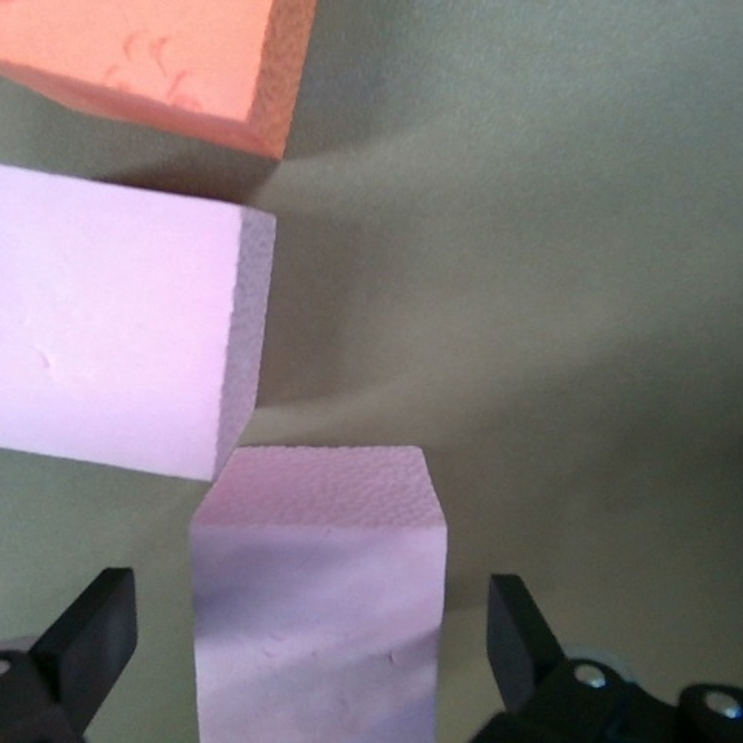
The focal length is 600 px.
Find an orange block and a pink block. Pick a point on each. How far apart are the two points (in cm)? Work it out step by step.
Orange block: at (198, 68), depth ≈ 11.4 cm
Pink block: at (102, 308), depth ≈ 12.4 cm
Offset in the image plane ≈ 5.0 cm
Depth offset = 12.4 - 11.4 = 1.0 cm
Distance = sqrt(offset in the image plane^2 + depth offset^2) = sqrt(5.0^2 + 1.0^2) = 5.1 cm
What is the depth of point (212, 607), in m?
0.139
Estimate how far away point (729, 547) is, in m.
0.197
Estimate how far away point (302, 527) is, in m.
0.135
